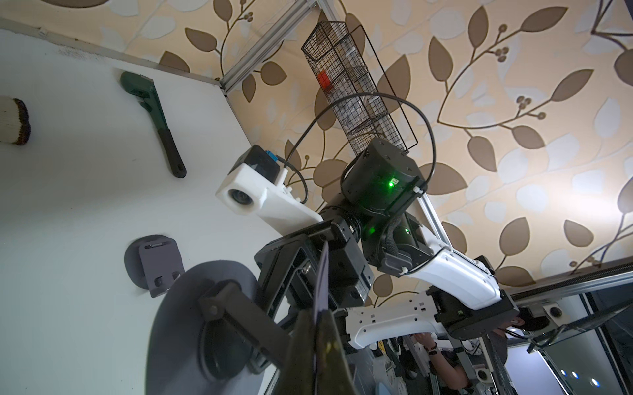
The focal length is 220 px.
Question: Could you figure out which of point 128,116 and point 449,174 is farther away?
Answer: point 449,174

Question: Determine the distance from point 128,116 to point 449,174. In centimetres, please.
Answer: 80.1 centimetres

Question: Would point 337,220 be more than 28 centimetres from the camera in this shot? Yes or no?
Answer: no

